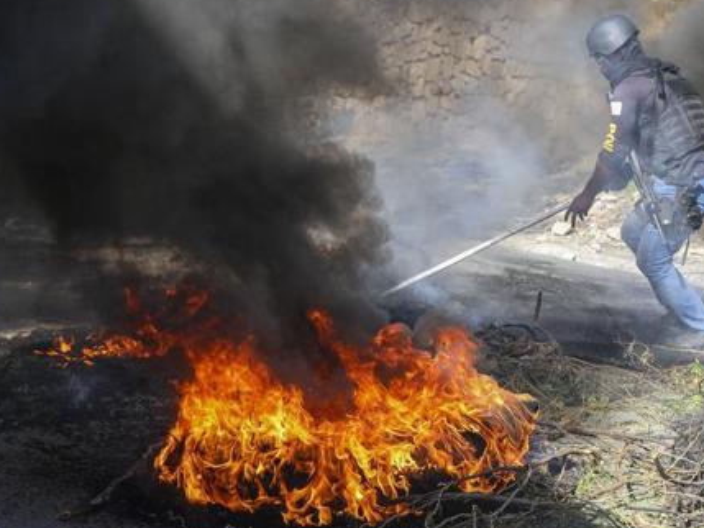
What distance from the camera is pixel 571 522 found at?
389cm

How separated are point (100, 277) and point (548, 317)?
140 inches

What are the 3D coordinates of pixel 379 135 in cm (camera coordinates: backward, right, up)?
(-1491, 47, 216)

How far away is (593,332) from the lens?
6.99 m

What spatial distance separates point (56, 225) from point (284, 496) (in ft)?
10.4

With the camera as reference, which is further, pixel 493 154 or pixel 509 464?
pixel 493 154

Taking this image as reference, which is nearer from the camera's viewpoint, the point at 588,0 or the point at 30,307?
the point at 30,307

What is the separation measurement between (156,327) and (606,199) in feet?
25.1

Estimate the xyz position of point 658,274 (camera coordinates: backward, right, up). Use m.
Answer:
(-6.26, 2.16, -0.07)

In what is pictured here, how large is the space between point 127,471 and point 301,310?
1304mm

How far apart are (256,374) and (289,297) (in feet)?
2.34

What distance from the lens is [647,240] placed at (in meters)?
6.27

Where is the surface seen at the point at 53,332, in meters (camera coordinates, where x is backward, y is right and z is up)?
(-5.93, -1.97, -0.45)

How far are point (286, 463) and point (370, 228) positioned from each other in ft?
8.07

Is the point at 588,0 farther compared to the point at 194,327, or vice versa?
the point at 588,0

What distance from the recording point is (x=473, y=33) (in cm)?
1595

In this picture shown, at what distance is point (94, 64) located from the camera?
222 inches

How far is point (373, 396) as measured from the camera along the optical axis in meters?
4.34

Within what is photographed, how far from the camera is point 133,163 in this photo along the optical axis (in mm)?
5590

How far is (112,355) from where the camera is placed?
18.1 feet

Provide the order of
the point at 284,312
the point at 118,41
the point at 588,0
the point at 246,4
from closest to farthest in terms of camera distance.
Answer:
1. the point at 284,312
2. the point at 118,41
3. the point at 246,4
4. the point at 588,0

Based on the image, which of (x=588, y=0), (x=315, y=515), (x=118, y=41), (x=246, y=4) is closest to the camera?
(x=315, y=515)

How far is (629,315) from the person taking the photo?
7.55m
